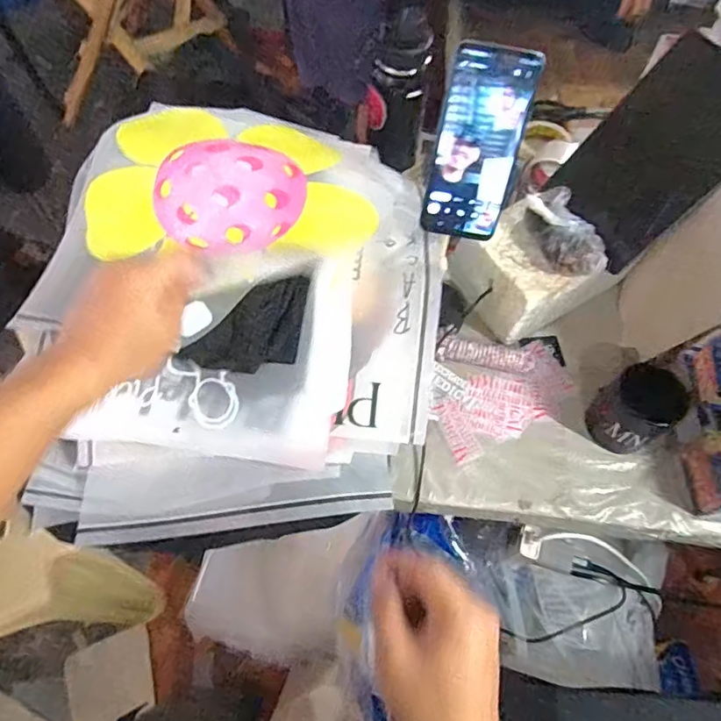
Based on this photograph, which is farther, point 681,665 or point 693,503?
point 681,665

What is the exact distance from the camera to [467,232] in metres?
0.56

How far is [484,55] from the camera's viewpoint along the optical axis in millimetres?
470

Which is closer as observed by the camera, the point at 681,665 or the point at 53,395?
the point at 53,395

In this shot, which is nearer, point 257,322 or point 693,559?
point 257,322

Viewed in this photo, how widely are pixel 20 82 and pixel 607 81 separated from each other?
1.98m

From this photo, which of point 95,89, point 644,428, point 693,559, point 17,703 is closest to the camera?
point 644,428

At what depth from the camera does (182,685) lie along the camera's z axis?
1.19 meters

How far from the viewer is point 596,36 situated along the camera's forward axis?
1177 millimetres

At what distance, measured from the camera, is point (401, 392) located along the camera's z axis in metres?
0.54

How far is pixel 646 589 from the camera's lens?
2.786 feet

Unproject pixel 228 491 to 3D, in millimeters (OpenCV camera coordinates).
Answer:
(-129, 128, 536)

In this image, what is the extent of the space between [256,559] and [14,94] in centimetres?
187.8

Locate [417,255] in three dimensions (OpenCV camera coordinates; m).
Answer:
(0.059, -0.109, 0.573)

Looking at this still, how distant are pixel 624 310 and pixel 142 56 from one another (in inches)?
79.22

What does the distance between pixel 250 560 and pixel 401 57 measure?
44.91 inches

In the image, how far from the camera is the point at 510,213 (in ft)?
2.37

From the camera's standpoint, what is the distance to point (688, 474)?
67.7 centimetres

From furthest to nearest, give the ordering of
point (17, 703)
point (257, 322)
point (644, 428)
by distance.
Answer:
point (17, 703) → point (644, 428) → point (257, 322)

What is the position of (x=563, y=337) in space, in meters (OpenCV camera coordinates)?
(0.298, -0.034, 0.808)

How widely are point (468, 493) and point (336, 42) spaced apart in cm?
105.3

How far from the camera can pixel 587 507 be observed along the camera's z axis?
66.2cm

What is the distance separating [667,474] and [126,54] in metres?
2.17
